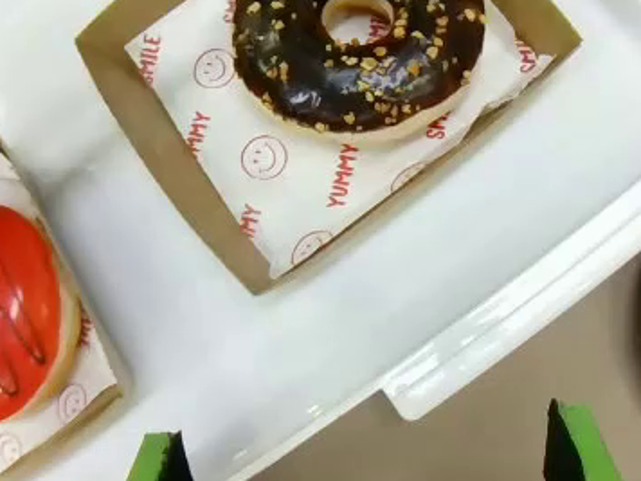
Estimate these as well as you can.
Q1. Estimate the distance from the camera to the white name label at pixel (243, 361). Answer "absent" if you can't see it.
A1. absent

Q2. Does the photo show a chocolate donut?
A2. Yes

